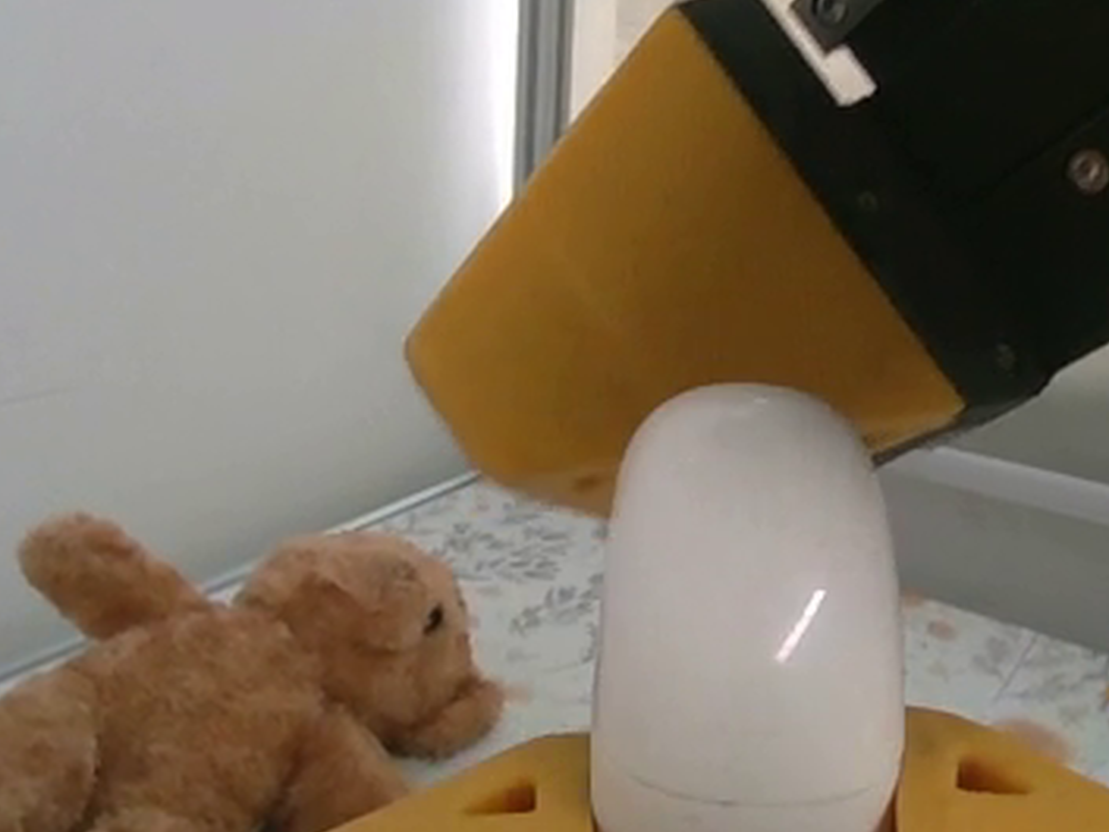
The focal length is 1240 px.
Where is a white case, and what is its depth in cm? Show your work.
Location: (746, 717)
Endpoints: (592, 728), (903, 728)
Size in the image = 903 - 592 = 311 px
Actual size ≈ 2.0 cm
Distance from the camera = focal length · actual size / size in the image = 1240 · 2.0 / 311 = 8.0 cm
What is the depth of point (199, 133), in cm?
73.9
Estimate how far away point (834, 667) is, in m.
0.075
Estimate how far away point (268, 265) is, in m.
0.803
